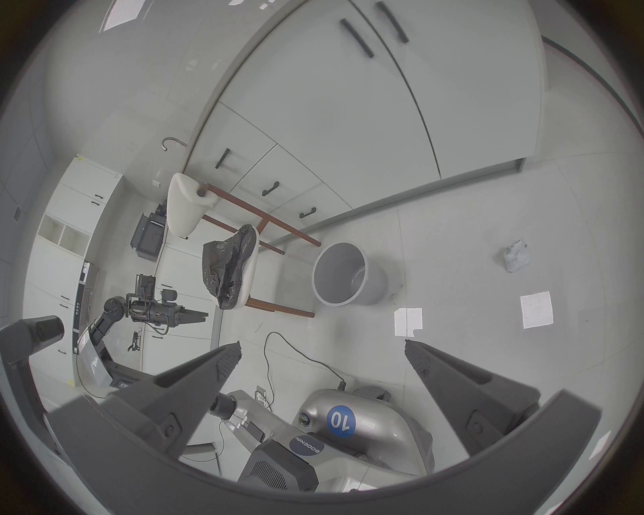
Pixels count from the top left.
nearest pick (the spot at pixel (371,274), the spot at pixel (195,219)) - the spot at pixel (371,274)
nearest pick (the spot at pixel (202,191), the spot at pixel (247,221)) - the spot at pixel (202,191)
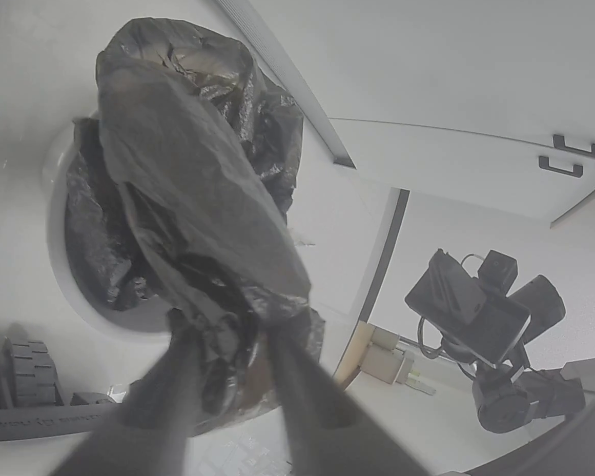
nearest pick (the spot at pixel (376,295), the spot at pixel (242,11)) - the spot at pixel (242,11)
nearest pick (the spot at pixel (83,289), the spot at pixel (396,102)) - the spot at pixel (83,289)
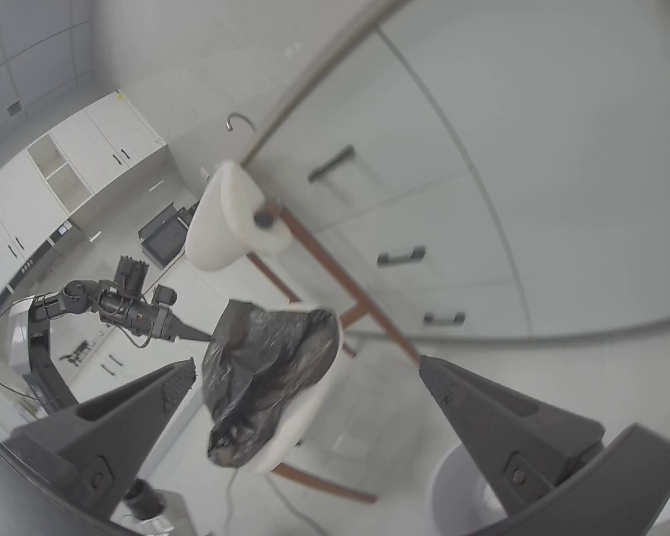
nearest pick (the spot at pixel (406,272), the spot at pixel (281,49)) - the spot at pixel (406,272)
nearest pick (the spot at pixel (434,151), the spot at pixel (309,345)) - the spot at pixel (434,151)
